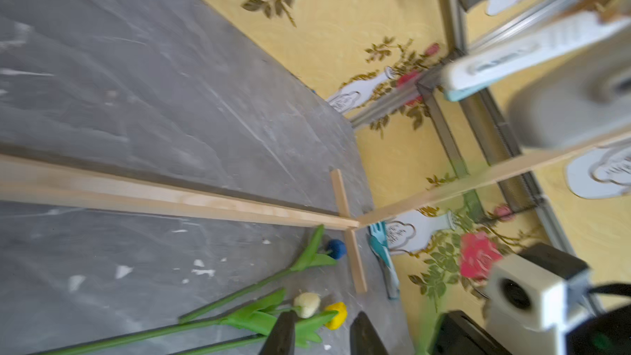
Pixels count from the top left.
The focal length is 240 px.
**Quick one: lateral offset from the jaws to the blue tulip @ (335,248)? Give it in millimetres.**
right: 32

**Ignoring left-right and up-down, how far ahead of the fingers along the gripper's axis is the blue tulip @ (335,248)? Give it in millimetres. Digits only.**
296

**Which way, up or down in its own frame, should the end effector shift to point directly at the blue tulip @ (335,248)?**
down

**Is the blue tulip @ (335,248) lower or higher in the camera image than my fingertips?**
higher

